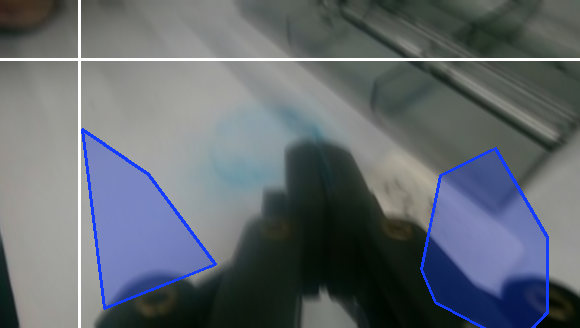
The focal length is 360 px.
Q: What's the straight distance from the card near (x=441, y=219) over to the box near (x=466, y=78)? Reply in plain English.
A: I get 5.0 centimeters.
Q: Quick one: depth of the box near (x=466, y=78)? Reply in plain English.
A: Approximately 10.4 centimeters.
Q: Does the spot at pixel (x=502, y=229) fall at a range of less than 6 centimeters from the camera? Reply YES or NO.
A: NO.
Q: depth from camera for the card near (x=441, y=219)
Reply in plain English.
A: The depth is 12.7 centimeters.
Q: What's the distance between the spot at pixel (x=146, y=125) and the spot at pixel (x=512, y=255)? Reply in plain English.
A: They're about 15.6 centimeters apart.
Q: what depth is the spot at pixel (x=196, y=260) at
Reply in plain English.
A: I'd say 12.6 centimeters.
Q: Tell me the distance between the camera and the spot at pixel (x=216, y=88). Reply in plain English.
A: Somewhere near 17.8 centimeters.
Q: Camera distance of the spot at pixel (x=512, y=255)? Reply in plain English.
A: About 12.0 centimeters from the camera.
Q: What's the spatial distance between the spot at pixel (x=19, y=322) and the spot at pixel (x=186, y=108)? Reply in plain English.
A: Best guess: 10.4 centimeters.
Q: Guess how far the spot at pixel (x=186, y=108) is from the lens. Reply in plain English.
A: Approximately 17.1 centimeters.
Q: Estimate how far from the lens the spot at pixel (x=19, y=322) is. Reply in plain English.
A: Around 11.8 centimeters.
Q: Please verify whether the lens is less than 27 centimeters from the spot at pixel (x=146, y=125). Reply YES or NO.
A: YES.
